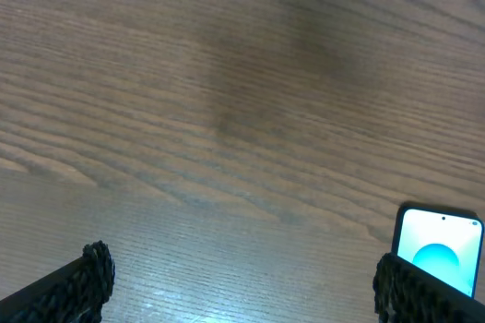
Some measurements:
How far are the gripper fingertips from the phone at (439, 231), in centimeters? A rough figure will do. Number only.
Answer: 24
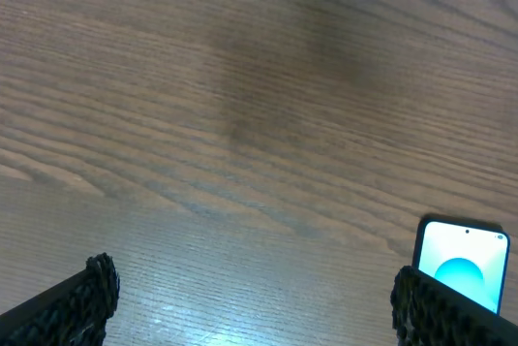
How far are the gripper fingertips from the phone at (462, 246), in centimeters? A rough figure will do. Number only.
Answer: 24
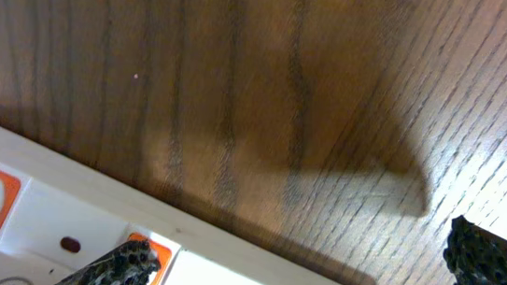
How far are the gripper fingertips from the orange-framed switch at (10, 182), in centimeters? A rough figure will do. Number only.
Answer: 9
